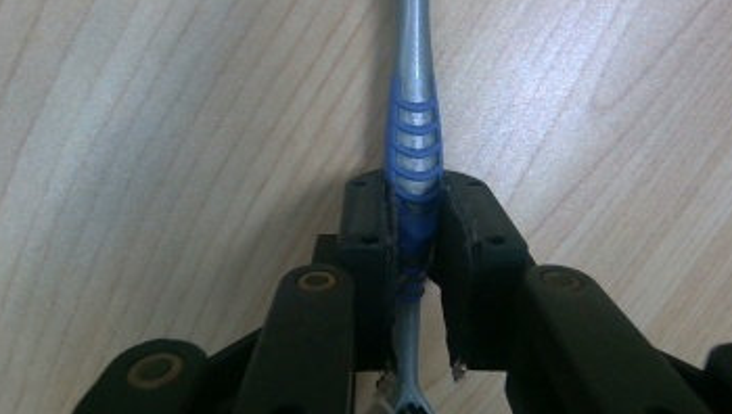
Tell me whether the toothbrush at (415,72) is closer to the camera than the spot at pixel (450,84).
yes
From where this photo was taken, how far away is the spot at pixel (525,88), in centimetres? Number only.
10.6
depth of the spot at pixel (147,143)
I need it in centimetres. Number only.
10.2
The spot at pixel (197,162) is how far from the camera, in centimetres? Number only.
10.4
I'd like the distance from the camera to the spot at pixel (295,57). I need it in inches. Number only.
4.0
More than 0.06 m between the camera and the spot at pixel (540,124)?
yes
